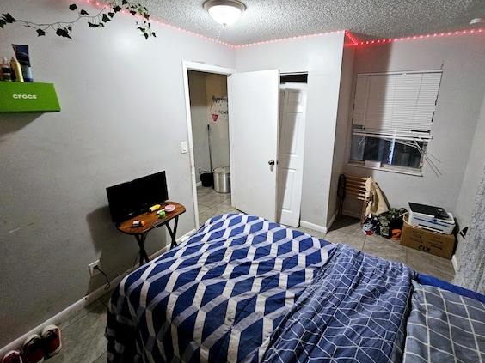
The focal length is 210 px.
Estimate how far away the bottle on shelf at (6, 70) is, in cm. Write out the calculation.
Edges: (5, 58), (8, 81)
True size across the view ~ 13.0 cm
Apparent size = sqrt((8 - 5)**2 + (81 - 58)**2) = 23 px
Depth = focal length * true size / apparent size = 210 * 13.0 / 23 = 118.7 cm
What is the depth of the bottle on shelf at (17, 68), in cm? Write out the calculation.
Edges: (12, 57), (21, 82)
True size across the view ~ 15.1 cm
Apparent size = sqrt((21 - 12)**2 + (82 - 57)**2) = 27 px
Depth = focal length * true size / apparent size = 210 * 15.1 / 27 = 117.4 cm
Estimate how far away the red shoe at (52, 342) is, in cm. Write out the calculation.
Edges: (48, 324), (55, 354)
True size across the view ~ 20.3 cm
Apparent size = sqrt((55 - 48)**2 + (354 - 324)**2) = 31 px
Depth = focal length * true size / apparent size = 210 * 20.3 / 31 = 137.5 cm
